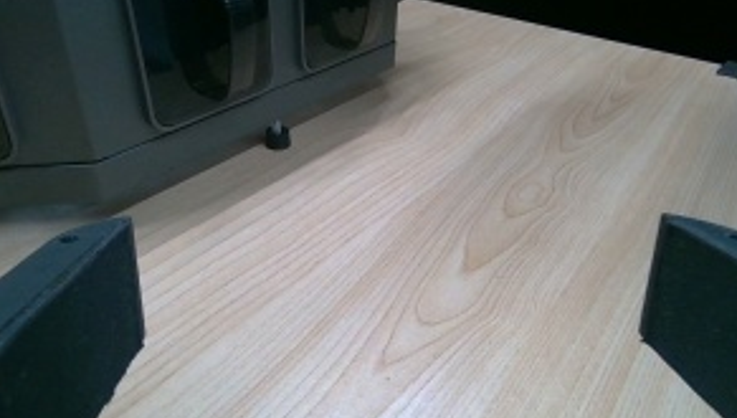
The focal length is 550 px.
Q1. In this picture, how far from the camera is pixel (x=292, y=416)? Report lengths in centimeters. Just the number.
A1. 16.4

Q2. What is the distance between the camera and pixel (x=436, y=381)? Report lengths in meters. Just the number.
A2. 0.181

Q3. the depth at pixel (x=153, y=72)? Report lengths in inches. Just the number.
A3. 8.7

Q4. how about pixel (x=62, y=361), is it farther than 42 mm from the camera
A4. yes

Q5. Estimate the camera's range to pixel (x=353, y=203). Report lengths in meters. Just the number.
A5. 0.268

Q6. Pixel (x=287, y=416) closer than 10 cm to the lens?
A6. no

